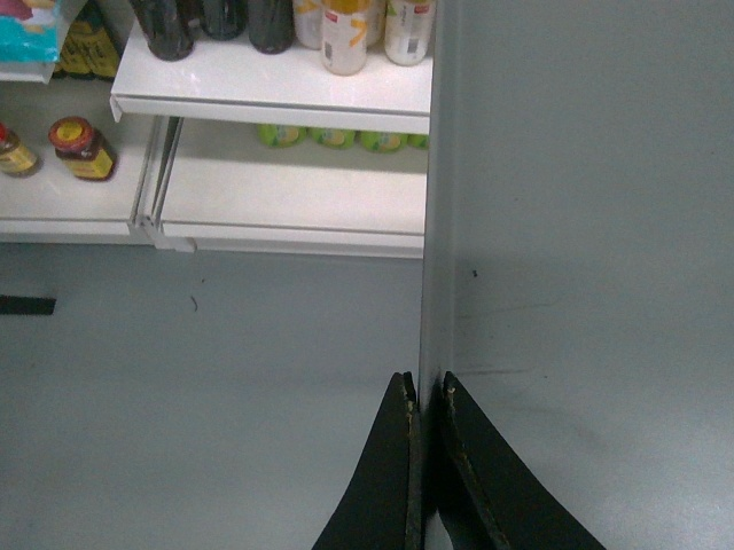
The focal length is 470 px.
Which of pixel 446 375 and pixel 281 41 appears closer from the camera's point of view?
pixel 446 375

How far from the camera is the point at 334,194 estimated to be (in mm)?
904

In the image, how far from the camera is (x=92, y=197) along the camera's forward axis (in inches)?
34.01

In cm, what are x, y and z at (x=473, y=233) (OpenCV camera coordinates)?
(2.4, -1.3, 11.5)

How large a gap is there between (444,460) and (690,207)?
98mm

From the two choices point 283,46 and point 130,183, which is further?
point 130,183

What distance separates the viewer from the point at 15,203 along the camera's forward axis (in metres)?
0.855

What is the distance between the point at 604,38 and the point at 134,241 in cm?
98.0

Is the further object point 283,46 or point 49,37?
point 283,46

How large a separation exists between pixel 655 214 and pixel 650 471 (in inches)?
2.52

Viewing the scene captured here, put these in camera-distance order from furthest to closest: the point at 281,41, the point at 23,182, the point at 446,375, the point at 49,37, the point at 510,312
the point at 23,182
the point at 281,41
the point at 49,37
the point at 510,312
the point at 446,375

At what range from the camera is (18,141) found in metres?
0.824

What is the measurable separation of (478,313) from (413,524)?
54 millimetres

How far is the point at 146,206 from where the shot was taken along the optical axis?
0.871 metres

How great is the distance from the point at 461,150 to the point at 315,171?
2.728ft

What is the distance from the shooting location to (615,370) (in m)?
0.106

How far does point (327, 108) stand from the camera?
673 mm

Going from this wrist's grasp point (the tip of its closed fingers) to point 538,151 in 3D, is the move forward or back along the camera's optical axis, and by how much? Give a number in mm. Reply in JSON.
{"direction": "forward", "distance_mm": 22}

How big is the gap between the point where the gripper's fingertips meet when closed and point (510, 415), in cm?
2.2

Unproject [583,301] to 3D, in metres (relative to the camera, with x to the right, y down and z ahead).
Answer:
(0.049, 0.004, 0.111)

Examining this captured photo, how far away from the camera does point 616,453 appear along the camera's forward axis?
0.100 meters

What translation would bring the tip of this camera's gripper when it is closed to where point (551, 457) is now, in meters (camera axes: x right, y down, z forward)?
(0.029, 0.015, 0.001)

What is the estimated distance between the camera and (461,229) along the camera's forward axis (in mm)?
115

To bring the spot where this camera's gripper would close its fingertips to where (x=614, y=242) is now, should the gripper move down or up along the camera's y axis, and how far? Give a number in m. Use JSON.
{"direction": "up", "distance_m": 0.033}

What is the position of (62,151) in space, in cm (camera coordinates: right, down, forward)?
(-54.1, -22.8, 78.8)

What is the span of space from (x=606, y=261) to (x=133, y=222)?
3.006 feet

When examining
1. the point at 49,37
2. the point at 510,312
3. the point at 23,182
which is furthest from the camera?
the point at 23,182
